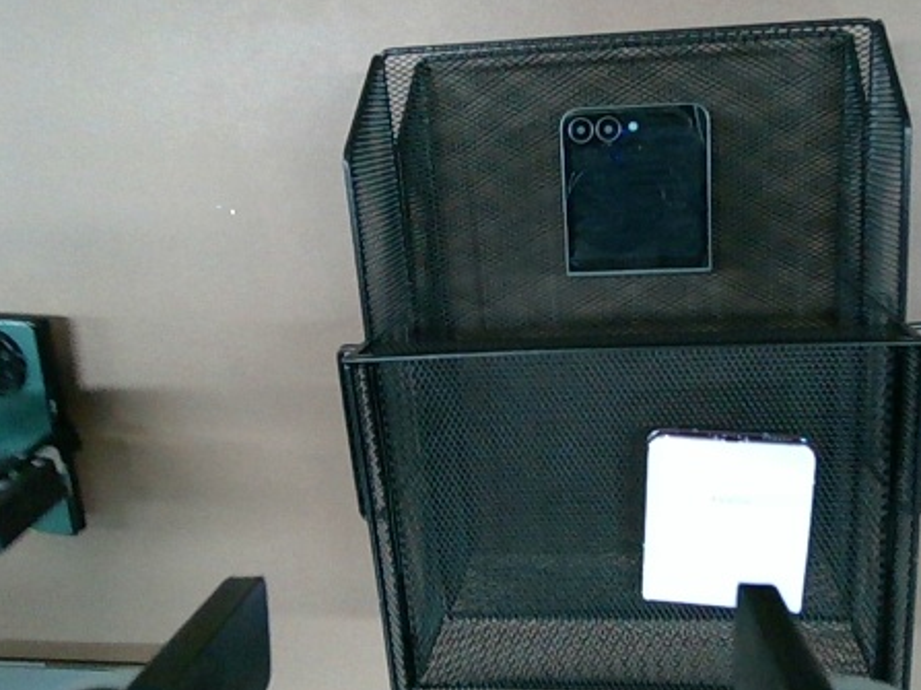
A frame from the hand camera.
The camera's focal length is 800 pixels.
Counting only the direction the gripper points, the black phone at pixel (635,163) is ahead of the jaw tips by 0.24 meters.
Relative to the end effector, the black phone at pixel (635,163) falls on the right.
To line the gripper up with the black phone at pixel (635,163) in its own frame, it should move 0.05 meters right and 0.10 meters up.
